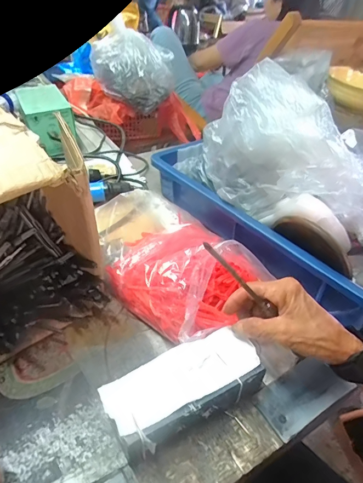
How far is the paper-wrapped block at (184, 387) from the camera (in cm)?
34.8
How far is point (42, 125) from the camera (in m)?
0.698
